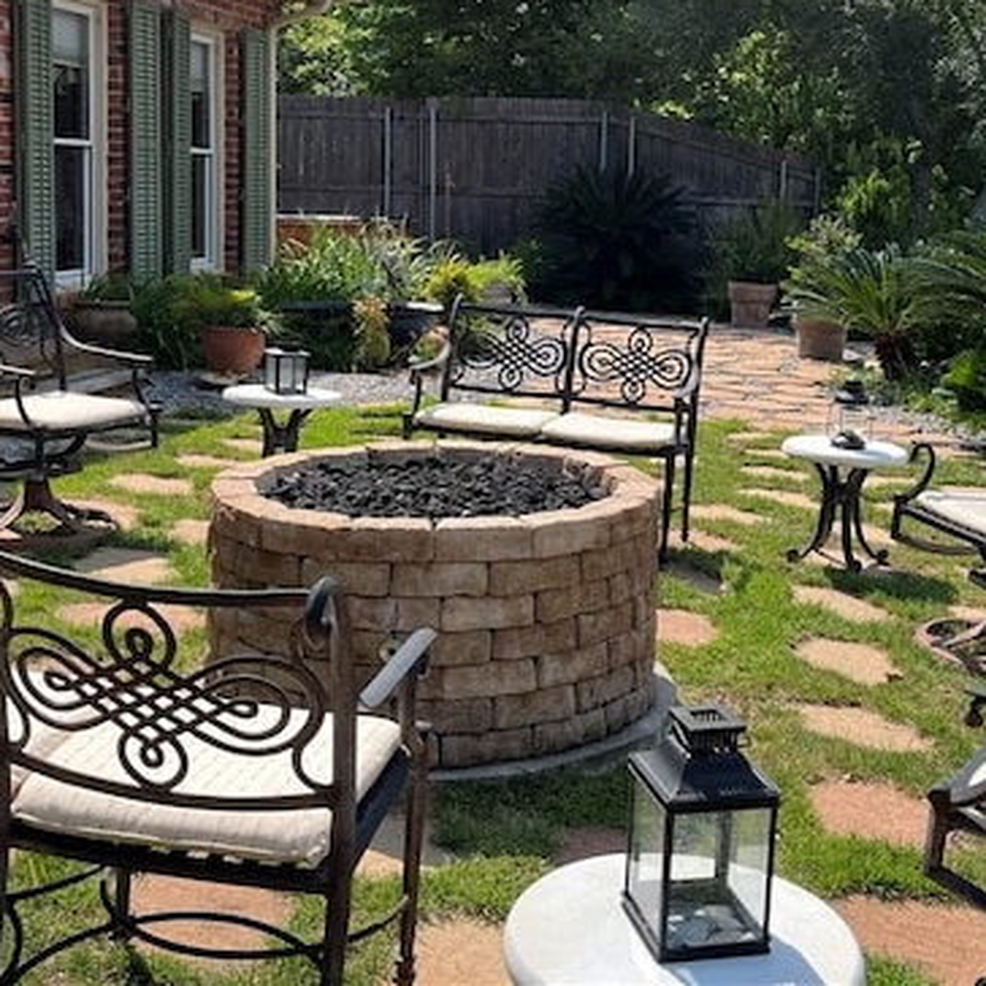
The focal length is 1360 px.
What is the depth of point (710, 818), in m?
1.84
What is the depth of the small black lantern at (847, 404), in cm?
505.9
